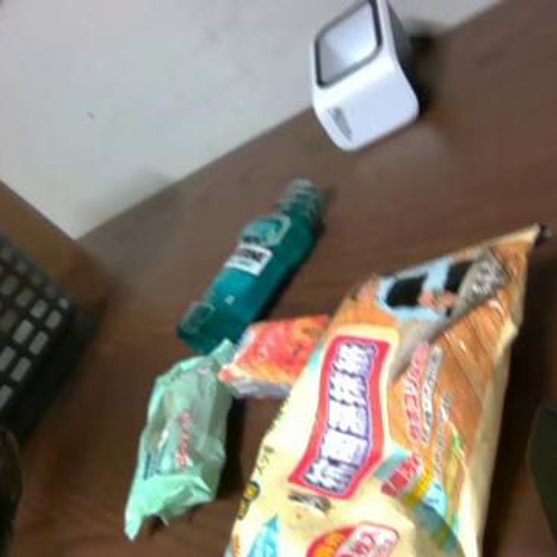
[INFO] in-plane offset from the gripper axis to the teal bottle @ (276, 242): 0.8 cm to the right, 7.1 cm down
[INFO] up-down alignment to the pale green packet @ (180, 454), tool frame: 16.1 cm down
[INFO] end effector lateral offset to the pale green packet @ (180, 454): 5.3 cm to the left
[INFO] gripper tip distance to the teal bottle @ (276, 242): 31.6 cm
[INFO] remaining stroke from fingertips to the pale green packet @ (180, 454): 16.8 cm
